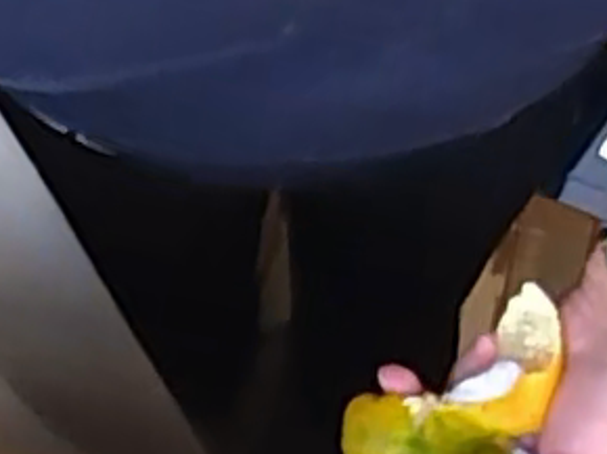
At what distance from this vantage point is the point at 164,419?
97.6 centimetres

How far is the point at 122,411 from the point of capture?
963mm

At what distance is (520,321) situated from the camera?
523 mm

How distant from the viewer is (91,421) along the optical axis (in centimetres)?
97.6

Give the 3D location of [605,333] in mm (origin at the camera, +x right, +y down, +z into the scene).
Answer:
(123, 43, 492)

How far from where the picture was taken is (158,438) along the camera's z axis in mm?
1006

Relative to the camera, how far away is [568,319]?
0.509m

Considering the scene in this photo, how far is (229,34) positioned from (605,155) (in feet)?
0.749

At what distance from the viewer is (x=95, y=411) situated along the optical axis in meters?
0.962

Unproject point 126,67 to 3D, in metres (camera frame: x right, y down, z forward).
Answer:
(-0.043, -0.038, 0.289)

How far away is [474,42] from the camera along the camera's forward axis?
30.0 centimetres

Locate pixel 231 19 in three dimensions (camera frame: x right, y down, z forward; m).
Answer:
(-0.017, -0.048, 0.278)

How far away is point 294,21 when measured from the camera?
282 millimetres
